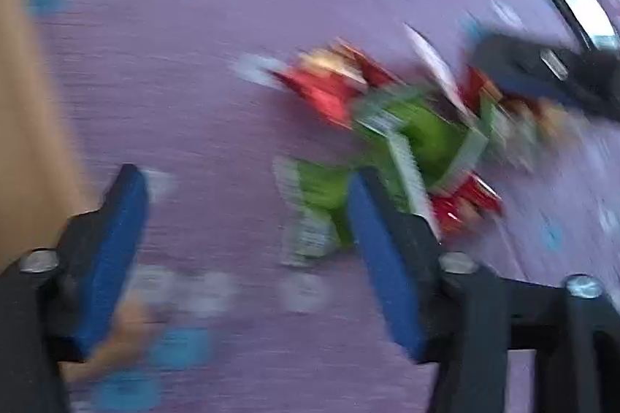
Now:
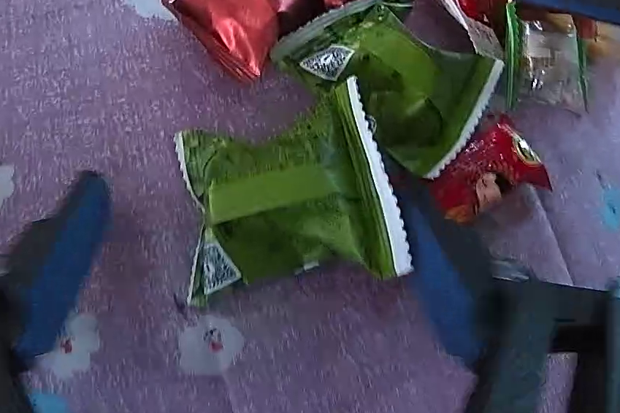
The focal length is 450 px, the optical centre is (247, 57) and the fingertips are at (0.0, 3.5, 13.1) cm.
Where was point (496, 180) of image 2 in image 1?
[473, 207]
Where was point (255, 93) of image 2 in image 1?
[331, 137]
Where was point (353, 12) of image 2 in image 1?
[394, 93]
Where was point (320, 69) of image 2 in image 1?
[373, 126]
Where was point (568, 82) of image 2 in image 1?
[523, 149]
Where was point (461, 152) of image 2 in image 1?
[454, 182]
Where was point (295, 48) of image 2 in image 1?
[357, 112]
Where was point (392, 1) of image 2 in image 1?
[420, 90]
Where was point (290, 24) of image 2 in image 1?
[359, 98]
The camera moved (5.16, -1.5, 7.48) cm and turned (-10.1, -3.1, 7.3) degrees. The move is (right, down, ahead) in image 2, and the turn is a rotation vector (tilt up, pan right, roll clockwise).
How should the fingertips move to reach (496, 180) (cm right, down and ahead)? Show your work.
Same point in image 1: (473, 207)
Lens distortion: too large to triangulate
Depth: about 11.5 cm
Right of the camera: about 7.4 cm
Down from the camera: about 3.7 cm
Offset = (right, down, depth) - fingertips = (7.4, 3.7, 11.5) - (0.0, 3.5, 13.1) = (7.4, 0.2, -1.6) cm
Is that point where the fingertips would close? no
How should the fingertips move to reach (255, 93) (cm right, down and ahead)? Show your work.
Same point in image 1: (331, 137)
Lens distortion: small
With the camera's turn undone = (331, 137) rotated by (10.1, 3.1, -7.3) degrees = (360, 45)
Shift in x = 360 - 255 = 105 px
Pixels from centre = 360 - 247 = 113 px
Depth = (focal length * move right - pixels from centre * move ahead) / shift = (450 * 5.16 - 113 * 7.48) / 105 = (2322 - 845.24) / 105 = 1476.76 / 105 = 14.1 cm
Right of the camera = (x - centre x) * depth / focal length = (255 - 247) * 14.1 / 450 = 0.3 cm
Down from the camera = (y - centre y) * depth / focal length = (93 - 57) * 14.1 / 450 = 1.1 cm
Offset = (right, down, depth) - fingertips = (0.3, 1.1, 14.1) - (0.0, 3.5, 13.1) = (0.3, -2.4, 1.0) cm
Is that point where the fingertips would close? no
